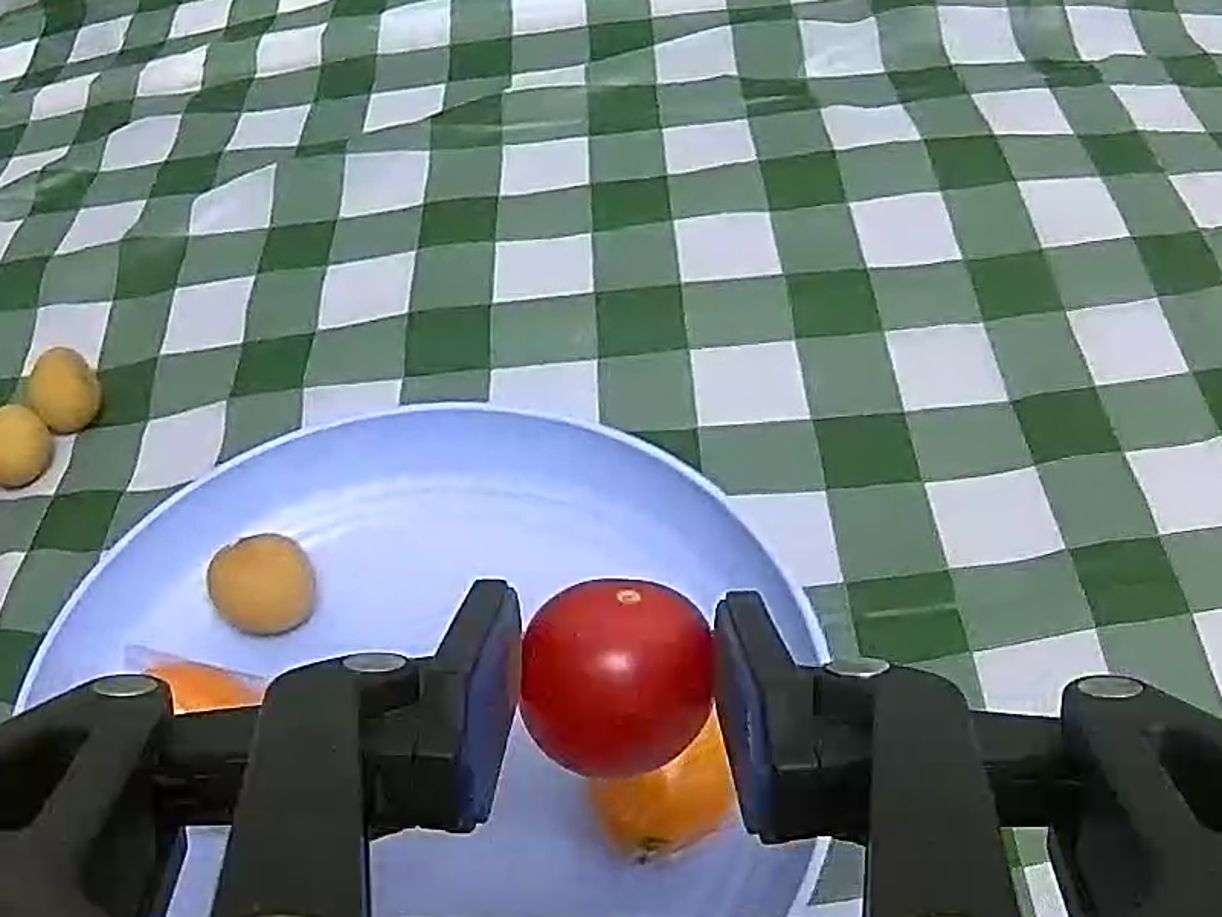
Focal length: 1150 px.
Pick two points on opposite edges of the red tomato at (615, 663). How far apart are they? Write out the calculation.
Actual size: about 2.4 cm
Edges: (615, 580), (615, 775)
Apparent size = 775 - 580 = 195 px
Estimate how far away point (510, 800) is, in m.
0.249
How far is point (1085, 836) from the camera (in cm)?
7.8
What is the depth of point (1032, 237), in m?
0.369
